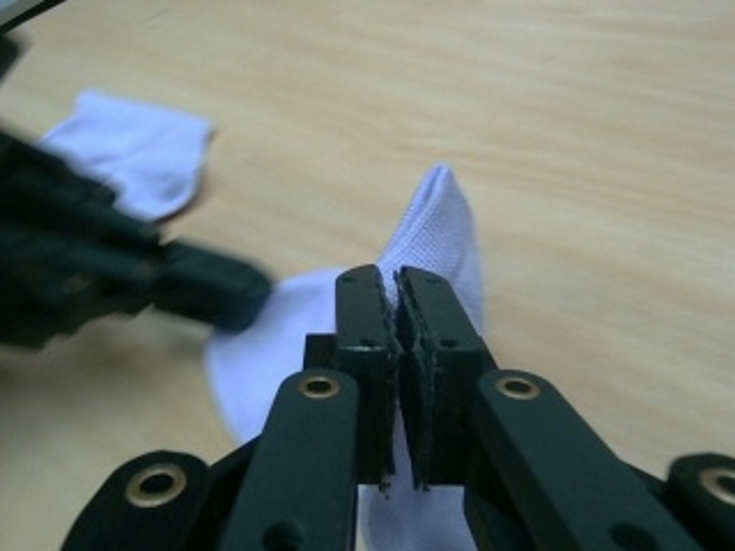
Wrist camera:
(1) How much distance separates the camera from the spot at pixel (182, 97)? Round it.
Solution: 13in
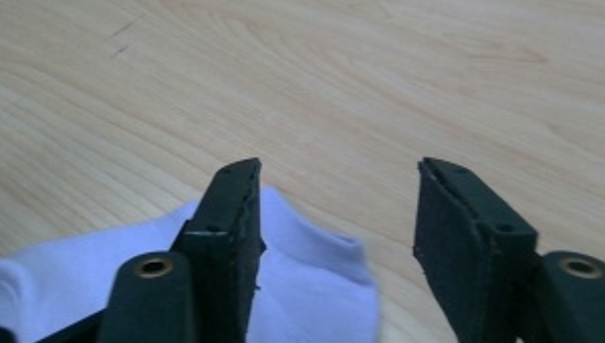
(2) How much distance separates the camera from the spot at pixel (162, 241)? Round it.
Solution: 8in
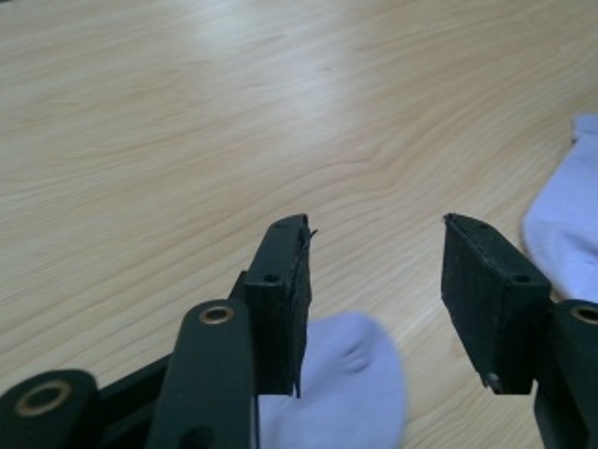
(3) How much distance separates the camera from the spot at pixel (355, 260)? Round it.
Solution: 8in
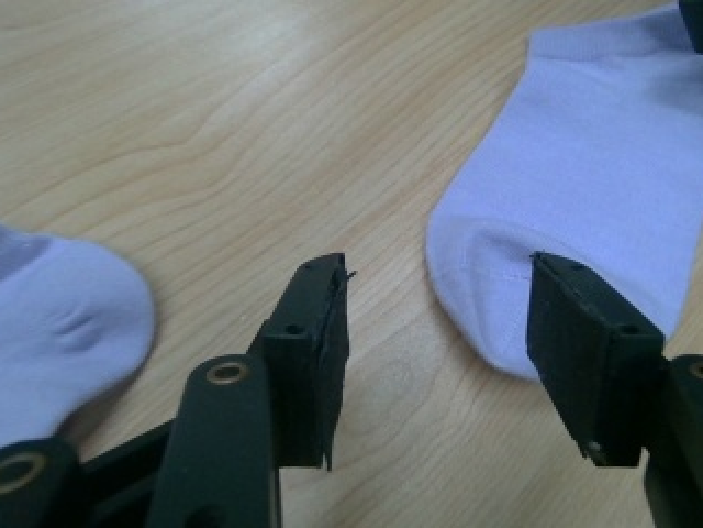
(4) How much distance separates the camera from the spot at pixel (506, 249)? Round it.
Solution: 6in
